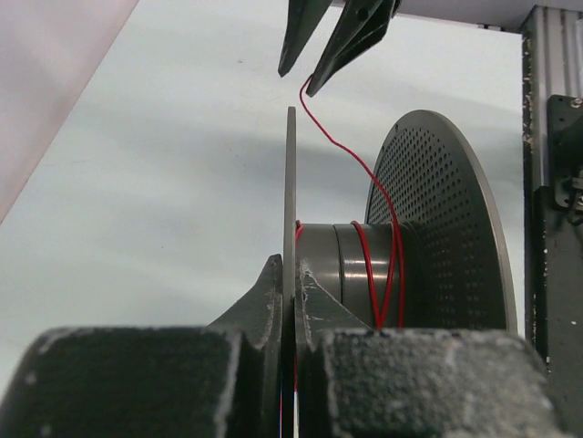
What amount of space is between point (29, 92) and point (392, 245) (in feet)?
1.880

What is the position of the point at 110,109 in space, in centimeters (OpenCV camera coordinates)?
(-29.9, -18.3, 57.4)

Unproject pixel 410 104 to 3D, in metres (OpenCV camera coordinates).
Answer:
(0.185, -0.187, 0.565)

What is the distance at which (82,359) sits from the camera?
0.109 feet

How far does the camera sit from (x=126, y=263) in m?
0.468

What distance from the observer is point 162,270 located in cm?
46.4

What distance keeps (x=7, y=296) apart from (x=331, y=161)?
46.7 centimetres

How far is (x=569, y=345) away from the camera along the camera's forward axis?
41.6 cm

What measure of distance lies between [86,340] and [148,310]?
1.480 feet

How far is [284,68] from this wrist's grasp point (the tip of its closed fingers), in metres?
0.210

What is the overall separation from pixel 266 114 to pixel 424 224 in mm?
437

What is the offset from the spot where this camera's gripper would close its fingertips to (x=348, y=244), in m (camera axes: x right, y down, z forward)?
(0.031, -0.005, 0.047)

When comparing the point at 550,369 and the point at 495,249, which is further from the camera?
the point at 550,369

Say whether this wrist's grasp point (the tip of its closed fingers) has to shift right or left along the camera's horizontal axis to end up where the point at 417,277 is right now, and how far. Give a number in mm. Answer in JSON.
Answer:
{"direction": "right", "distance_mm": 64}

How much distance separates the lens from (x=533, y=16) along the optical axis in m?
0.647

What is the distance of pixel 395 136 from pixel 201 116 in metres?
0.423

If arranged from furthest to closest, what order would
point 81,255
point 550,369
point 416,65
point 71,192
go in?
point 416,65 > point 71,192 > point 81,255 > point 550,369

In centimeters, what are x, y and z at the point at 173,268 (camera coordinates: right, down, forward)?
(-15.8, 6.1, 46.4)

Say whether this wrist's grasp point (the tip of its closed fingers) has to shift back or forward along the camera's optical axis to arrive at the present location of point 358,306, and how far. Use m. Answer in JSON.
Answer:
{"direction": "forward", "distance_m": 0.032}

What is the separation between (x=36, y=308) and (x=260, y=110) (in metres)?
0.412

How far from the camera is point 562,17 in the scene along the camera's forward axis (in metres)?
0.636

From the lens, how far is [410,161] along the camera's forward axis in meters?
0.194

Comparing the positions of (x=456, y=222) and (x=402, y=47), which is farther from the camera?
(x=402, y=47)

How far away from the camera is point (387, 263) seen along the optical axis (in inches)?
7.50

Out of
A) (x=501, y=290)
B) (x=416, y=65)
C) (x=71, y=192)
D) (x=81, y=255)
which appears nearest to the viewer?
(x=501, y=290)

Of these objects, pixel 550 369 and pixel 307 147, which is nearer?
pixel 550 369

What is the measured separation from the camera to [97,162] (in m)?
0.533
